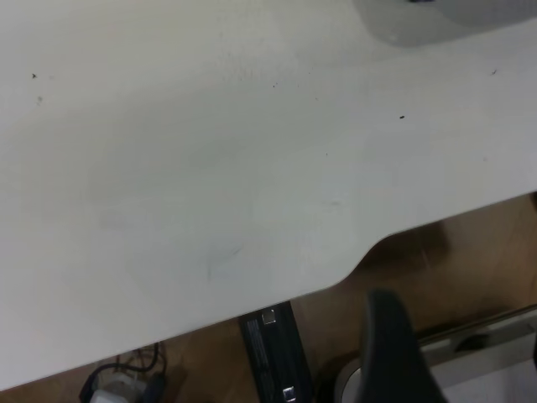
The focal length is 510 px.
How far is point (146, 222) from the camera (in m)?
0.402
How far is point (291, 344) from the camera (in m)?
1.112
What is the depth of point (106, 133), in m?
0.414
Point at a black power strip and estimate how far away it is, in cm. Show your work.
Pixel: (273, 353)
Endpoints: (251, 365), (303, 350)
Size in pixels = √((303 - 251)² + (365 - 350)²) = 54 px
True size ≈ 11.8 cm
Depth = focal length · true size / size in pixels = 510 · 11.8 / 54 = 111.4 cm
